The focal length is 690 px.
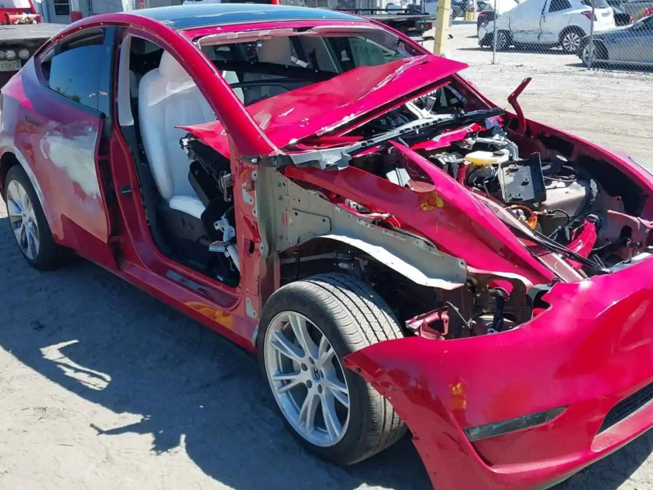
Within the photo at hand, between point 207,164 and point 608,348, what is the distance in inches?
84.3

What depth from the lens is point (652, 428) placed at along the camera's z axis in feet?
9.02

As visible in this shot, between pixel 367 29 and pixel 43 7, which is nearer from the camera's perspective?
pixel 367 29

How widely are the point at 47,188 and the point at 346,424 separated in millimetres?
2797

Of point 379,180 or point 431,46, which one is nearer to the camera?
point 379,180

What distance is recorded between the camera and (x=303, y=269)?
3230 millimetres

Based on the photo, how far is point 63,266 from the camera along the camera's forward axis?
5.06m

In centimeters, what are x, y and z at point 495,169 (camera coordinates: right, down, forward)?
(80, -36, 329)

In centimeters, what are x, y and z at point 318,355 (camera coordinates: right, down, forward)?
(-3, 46, 286)

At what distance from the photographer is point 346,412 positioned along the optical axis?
288cm

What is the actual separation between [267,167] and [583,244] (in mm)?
1429

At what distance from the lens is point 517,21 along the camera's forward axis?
19129mm

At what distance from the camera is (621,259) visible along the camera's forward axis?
3127 millimetres

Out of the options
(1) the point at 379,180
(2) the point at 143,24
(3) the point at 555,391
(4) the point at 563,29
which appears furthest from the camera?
(4) the point at 563,29

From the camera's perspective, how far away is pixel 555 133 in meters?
3.90

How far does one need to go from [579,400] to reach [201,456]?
162 cm

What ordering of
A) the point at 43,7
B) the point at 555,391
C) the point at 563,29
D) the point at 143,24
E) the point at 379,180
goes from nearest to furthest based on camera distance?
1. the point at 555,391
2. the point at 379,180
3. the point at 143,24
4. the point at 563,29
5. the point at 43,7

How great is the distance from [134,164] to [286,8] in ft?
4.39

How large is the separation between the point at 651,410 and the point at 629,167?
1.49m

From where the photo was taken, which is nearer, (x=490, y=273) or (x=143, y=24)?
(x=490, y=273)

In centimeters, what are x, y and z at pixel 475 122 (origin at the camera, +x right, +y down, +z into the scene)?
(79, -65, 369)

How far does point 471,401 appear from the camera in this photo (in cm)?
225

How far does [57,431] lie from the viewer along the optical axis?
3230 millimetres
